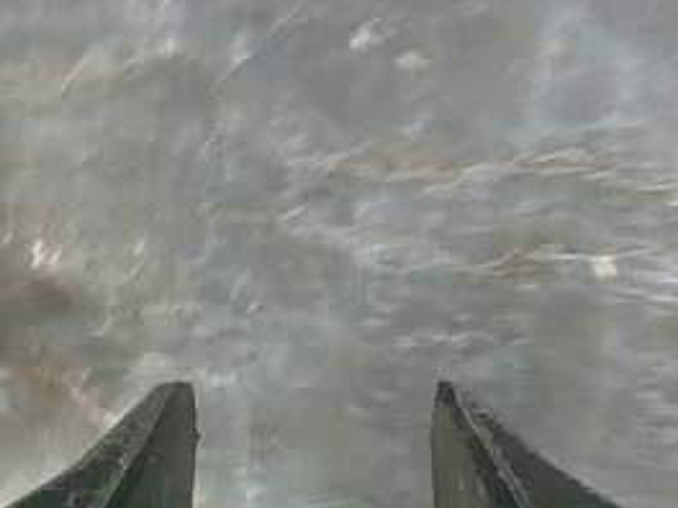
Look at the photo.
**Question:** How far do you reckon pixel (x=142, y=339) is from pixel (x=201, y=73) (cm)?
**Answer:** 5.6 centimeters

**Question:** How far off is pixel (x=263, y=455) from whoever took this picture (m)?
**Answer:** 0.201 meters

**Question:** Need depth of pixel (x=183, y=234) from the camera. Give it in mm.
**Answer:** 204 millimeters

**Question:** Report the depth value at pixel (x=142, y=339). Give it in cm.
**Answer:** 20.3 centimeters

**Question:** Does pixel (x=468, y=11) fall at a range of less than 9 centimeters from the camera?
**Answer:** No

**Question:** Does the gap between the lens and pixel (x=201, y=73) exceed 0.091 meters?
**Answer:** Yes

